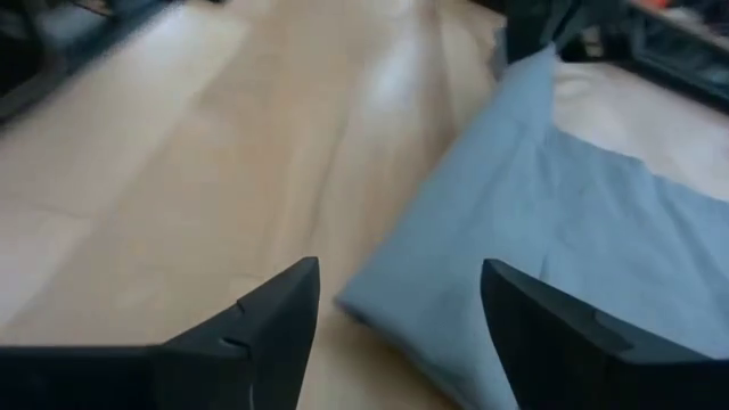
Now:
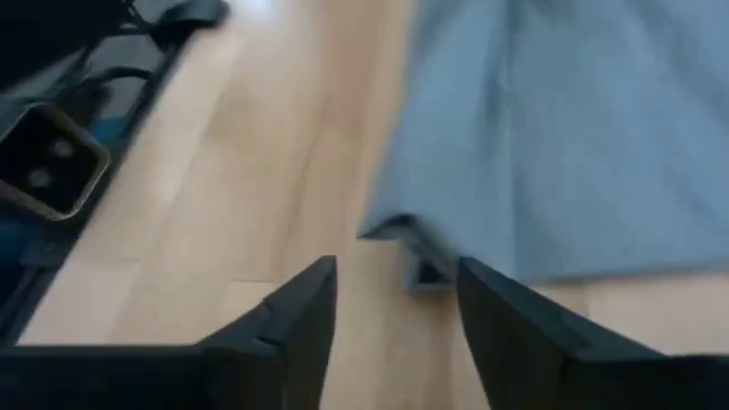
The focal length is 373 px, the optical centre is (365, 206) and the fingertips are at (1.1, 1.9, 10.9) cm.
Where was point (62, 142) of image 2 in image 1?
[16, 16]
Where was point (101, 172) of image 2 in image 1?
[49, 75]
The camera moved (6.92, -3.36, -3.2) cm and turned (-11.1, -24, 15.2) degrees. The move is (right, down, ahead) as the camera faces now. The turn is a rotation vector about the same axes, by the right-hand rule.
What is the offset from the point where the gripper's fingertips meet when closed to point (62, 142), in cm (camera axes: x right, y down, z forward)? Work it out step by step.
Same point in image 1: (16, 16)
Lens distortion: small
Without the rotation = (16, 16) rotated by (11.1, 24, -15.2) degrees = (183, 47)
Parallax in x = 183 − 62 = 121 px
Pixels from centre = 183 − 365 = -182 px
Depth = (focal length × move right − pixels from centre × move ahead) ÷ parallax = (373 × 6.92 − (-182) × (-3.2)) ÷ 121 = (2581.16 − 582.4) ÷ 121 = 1998.76 ÷ 121 = 16.5 cm
Right of the camera ≈ -13.6 cm
Down from the camera ≈ -2.9 cm
Offset = (right, down, depth) − fingertips = (-13.6, -2.9, 16.5) − (1.1, 1.9, 10.9) = (-14.7, -4.8, 5.6) cm
Would closing now pinch that exact spot? no
